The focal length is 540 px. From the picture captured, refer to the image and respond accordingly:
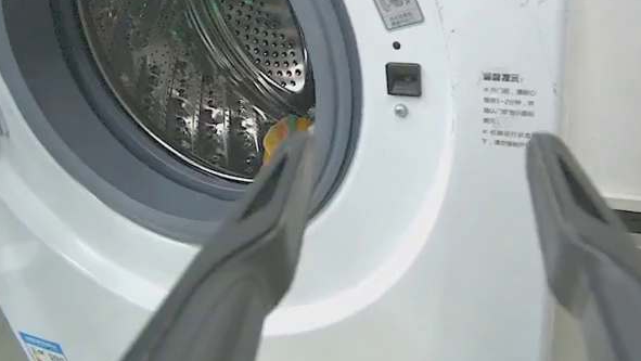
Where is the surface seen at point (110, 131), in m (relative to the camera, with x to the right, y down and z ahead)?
(-0.207, -0.051, 0.560)

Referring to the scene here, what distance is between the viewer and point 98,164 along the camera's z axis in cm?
52.8

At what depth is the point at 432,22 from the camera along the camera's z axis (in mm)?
299

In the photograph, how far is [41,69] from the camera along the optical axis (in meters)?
0.510

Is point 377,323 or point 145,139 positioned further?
point 145,139

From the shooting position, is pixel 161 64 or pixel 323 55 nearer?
pixel 323 55

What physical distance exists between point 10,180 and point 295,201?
22.15 inches

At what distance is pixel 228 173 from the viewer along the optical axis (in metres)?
0.574

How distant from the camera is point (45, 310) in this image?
65.2 centimetres

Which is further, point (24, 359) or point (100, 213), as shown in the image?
point (24, 359)

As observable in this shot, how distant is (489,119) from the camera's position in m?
0.295

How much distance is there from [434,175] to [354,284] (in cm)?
13.2

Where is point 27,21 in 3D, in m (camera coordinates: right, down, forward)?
(-0.253, -0.140, 0.485)

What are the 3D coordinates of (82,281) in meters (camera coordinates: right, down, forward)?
(-0.234, 0.098, 0.583)

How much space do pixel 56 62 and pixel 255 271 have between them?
1.682 feet

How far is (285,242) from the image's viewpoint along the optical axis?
92mm

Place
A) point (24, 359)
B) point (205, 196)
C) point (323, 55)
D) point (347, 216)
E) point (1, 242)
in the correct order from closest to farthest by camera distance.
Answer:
point (323, 55) < point (347, 216) < point (205, 196) < point (1, 242) < point (24, 359)

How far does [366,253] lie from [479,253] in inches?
3.90

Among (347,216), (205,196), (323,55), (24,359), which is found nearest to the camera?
(323,55)

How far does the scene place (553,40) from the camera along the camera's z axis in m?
0.256

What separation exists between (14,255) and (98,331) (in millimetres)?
118

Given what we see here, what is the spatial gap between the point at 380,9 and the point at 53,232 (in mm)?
428

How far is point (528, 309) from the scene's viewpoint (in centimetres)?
35.3
